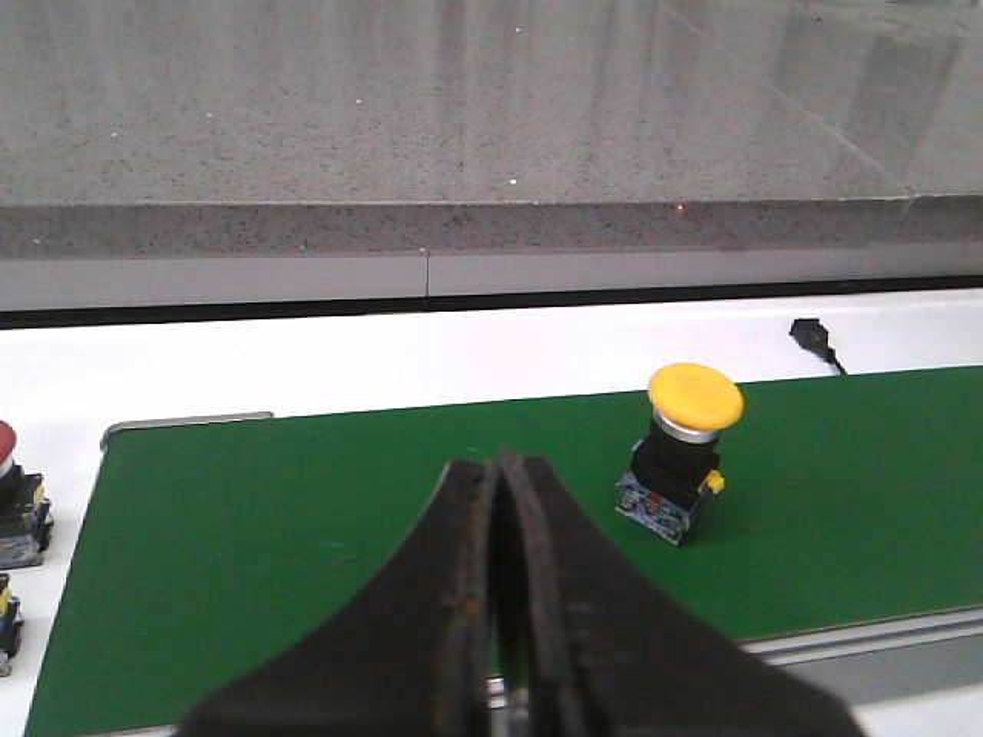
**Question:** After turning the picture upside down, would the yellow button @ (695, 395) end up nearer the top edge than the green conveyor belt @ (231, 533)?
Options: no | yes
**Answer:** no

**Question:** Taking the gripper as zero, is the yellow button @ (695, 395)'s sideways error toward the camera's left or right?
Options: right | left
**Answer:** right

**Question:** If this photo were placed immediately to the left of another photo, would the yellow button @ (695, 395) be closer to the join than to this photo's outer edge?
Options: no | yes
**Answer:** yes

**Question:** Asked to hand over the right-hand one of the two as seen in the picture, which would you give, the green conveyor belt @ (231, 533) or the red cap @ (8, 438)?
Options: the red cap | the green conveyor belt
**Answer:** the green conveyor belt

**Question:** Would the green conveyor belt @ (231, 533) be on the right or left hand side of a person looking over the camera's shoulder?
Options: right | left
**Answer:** left

